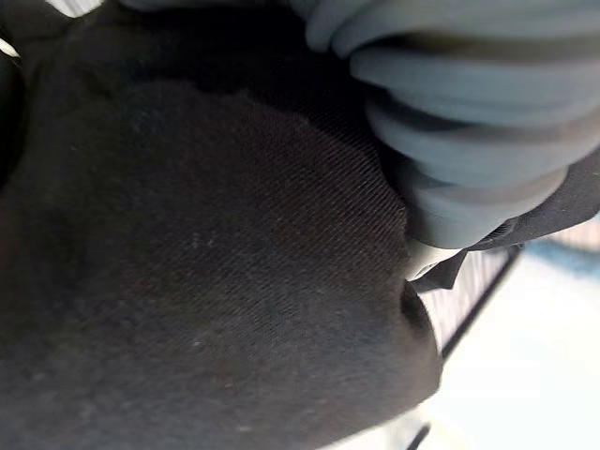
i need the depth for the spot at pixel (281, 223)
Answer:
I'd say 0.058 meters.
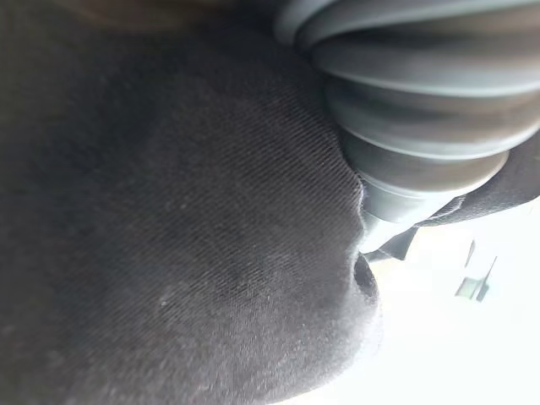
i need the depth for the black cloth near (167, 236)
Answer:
I'd say 0.057 meters.
